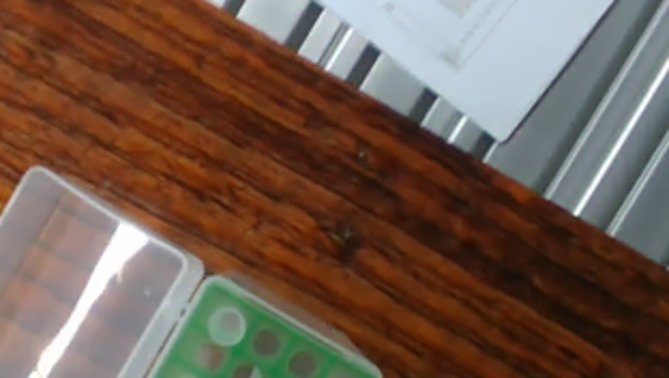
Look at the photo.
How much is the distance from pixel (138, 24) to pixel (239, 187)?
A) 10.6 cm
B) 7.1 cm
A
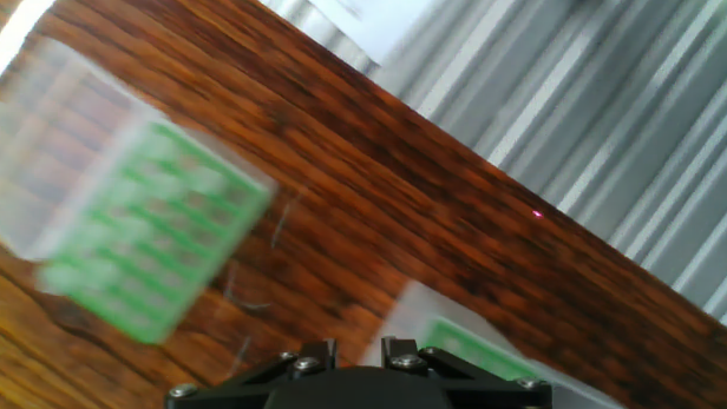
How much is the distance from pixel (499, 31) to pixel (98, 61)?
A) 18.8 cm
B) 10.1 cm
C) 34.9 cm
C
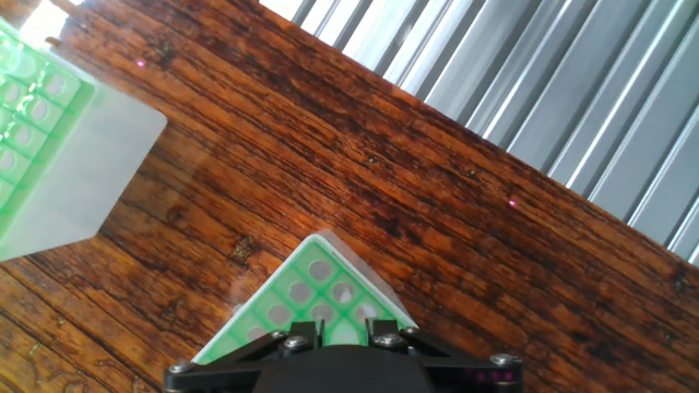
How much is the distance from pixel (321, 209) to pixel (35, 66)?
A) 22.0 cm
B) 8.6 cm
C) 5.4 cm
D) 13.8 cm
A
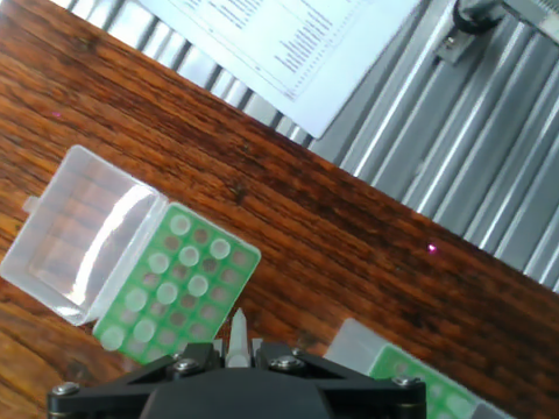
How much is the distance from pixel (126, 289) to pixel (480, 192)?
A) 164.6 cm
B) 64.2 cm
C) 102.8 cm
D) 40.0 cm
D
